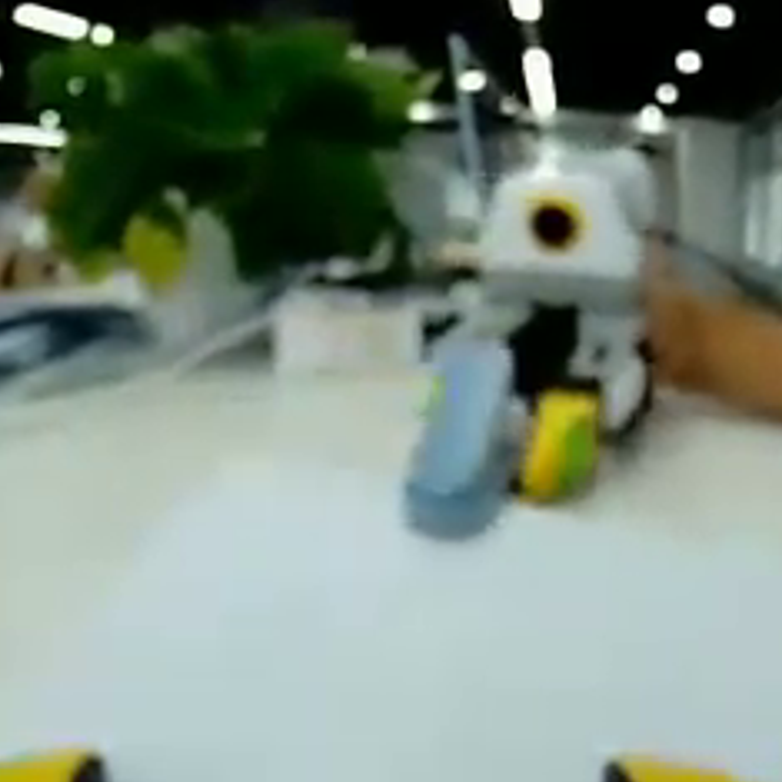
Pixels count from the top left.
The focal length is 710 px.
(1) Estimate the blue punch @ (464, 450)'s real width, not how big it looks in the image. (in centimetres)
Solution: 2.8
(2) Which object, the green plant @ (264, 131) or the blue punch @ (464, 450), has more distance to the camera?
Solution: green plant
